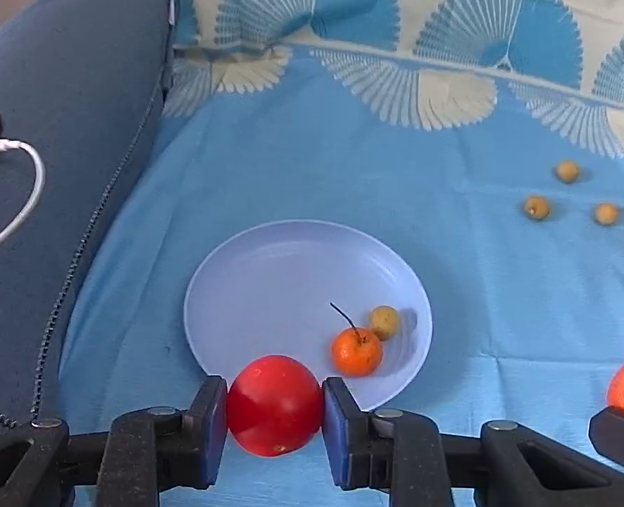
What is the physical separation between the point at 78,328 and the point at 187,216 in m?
0.159

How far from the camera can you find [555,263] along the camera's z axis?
49.6 cm

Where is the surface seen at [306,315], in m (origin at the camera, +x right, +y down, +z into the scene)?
(-0.004, 0.051, 0.429)

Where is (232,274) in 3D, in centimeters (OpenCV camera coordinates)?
(-6.8, 1.8, 44.2)

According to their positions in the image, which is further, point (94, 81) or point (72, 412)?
point (94, 81)

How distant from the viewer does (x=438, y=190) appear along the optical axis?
21.91 inches

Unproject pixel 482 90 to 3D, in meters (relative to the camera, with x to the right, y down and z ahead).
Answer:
(0.245, -0.231, 0.694)

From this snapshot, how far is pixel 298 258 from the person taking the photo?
46.4 cm

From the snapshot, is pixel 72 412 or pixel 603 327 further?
pixel 603 327

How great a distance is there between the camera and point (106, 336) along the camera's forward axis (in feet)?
1.331

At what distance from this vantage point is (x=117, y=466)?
0.079 metres

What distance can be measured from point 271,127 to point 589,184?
398 millimetres

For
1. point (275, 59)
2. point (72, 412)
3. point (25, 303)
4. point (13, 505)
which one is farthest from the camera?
point (275, 59)

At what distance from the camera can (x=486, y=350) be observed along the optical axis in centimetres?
42.1

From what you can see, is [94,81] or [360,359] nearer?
[360,359]

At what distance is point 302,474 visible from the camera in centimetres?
34.2

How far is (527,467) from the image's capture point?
0.080m

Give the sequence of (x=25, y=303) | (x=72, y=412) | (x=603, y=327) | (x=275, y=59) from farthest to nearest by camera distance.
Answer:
(x=275, y=59) > (x=603, y=327) > (x=72, y=412) > (x=25, y=303)

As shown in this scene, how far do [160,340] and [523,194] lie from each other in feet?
1.378

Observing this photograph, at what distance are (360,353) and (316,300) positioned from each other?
7.5 centimetres

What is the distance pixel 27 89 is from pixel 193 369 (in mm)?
278

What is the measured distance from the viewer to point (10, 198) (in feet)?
1.025

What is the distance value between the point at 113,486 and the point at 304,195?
0.474 meters
